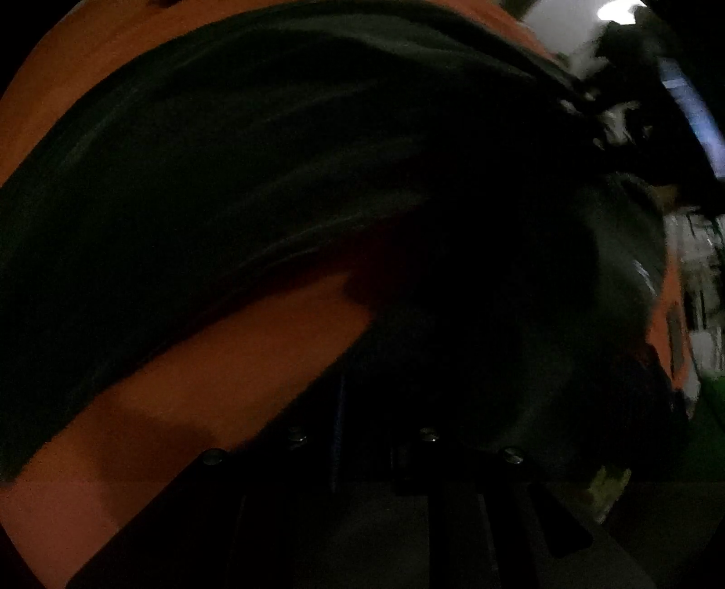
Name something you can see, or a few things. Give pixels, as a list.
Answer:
- orange tabletop (227, 363)
- dark cloth (272, 150)

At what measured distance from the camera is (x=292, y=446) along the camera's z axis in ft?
0.236
